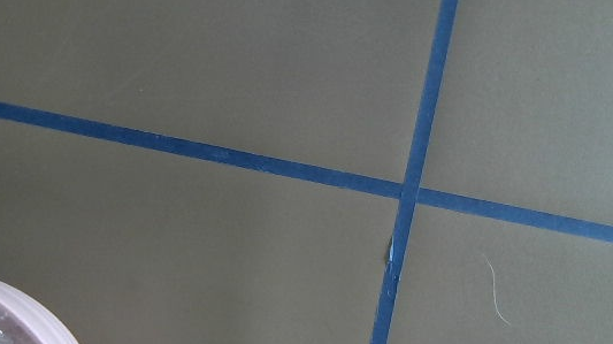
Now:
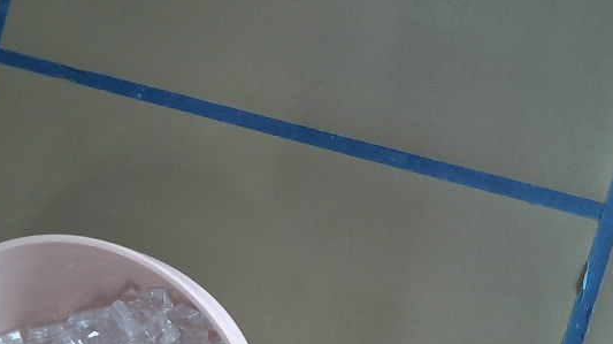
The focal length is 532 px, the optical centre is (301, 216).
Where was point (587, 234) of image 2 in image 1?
[390, 212]
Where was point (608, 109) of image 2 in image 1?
[400, 101]
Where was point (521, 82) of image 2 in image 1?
[325, 79]
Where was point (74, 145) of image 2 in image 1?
out of view
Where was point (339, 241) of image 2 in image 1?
[172, 236]
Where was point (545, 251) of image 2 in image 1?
[356, 230]
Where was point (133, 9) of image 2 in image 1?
out of view
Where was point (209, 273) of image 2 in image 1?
[45, 278]
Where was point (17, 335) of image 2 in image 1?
out of view
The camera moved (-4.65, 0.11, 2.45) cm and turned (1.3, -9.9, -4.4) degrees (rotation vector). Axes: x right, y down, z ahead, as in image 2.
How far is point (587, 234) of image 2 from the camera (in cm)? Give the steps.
Match in image 1: (390, 212)
Lens distortion: small
Without the rotation = (390, 212) rotated by (-1.3, 9.9, 4.4) degrees = (488, 235)
Parallax in x = 488 - 587 = -99 px
Pixels from centre = 488 - 301 = 187 px
Depth = (focal length × move right - pixels from centre × move ahead) / parallax = (532 × (-4.65) - 187 × 2.45) / (-99) = (-2473.8 - 458.15) / (-99) = -2931.95 / (-99) = 29.6 cm
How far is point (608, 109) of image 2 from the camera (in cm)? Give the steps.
Match in image 1: (400, 101)
Lens distortion: small
Without the rotation = (400, 101) rotated by (-1.3, 9.9, 4.4) degrees = (507, 120)
Parallax in x = 507 - 608 = -101 px
Pixels from centre = 507 - 301 = 206 px
Depth = (focal length × move right - pixels from centre × move ahead) / parallax = (532 × (-4.65) - 206 × 2.45) / (-101) = (-2473.8 - 504.7) / (-101) = -2978.5 / (-101) = 29.5 cm
